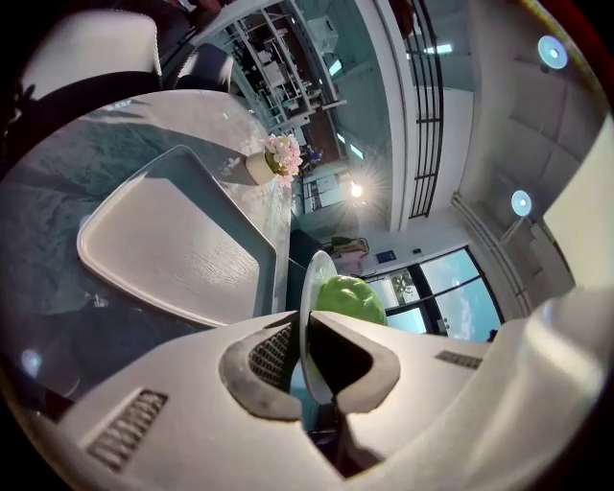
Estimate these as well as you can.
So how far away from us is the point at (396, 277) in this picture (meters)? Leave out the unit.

3.202

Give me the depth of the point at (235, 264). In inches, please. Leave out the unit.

11.8

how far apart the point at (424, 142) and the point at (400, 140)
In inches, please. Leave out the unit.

29.1

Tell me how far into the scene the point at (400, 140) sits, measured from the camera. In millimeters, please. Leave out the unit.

2000

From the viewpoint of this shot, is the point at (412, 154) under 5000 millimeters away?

yes

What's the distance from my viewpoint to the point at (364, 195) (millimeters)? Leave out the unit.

4679

